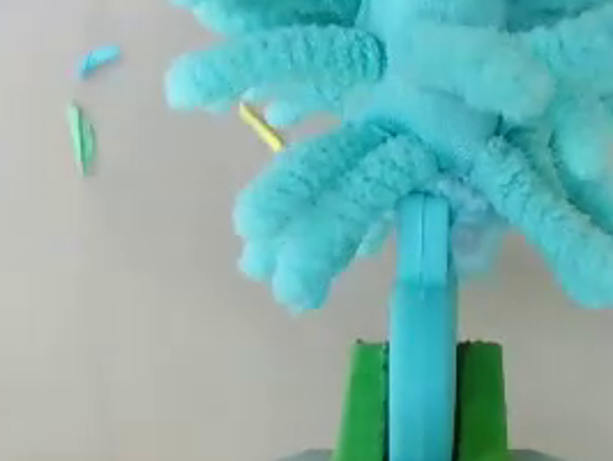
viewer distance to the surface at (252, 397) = 36.2 cm
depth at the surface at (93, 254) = 37.6 cm
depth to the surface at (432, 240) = 10.8 cm
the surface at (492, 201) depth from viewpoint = 10.2 cm
